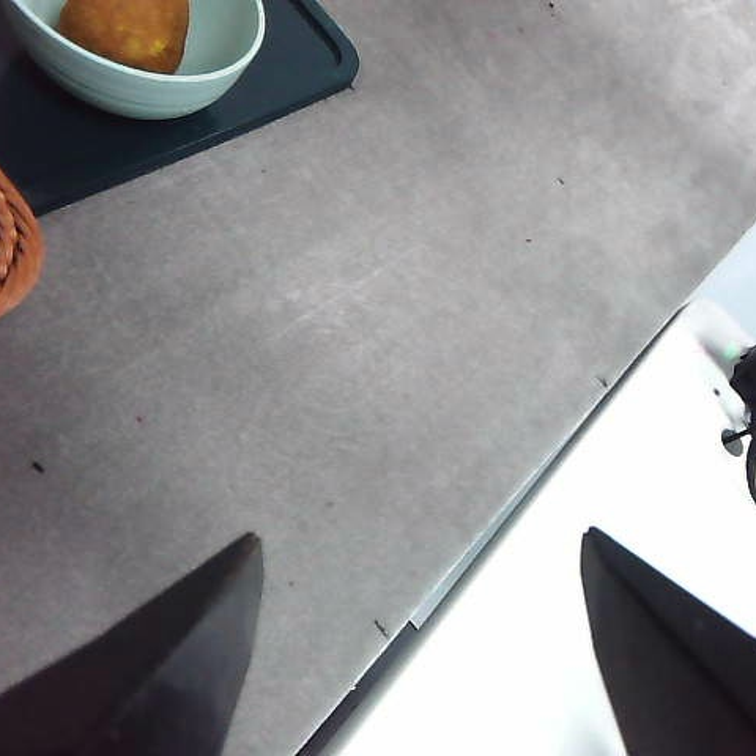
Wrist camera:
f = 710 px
### How big is the gap between the gripper tips and the dark tray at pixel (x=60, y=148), in meters? Just the number.
0.314

### How far away from the fingertips is the small oval orange-brown fruit, in meters? Just the number.
0.315

### Please say whether the bowl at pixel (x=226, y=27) lies to the right of the robot's hand. Yes or no?
no

### if the hand moves 0.18 meters straight ahead, does it still fall short of the bowl
Yes or no?
yes

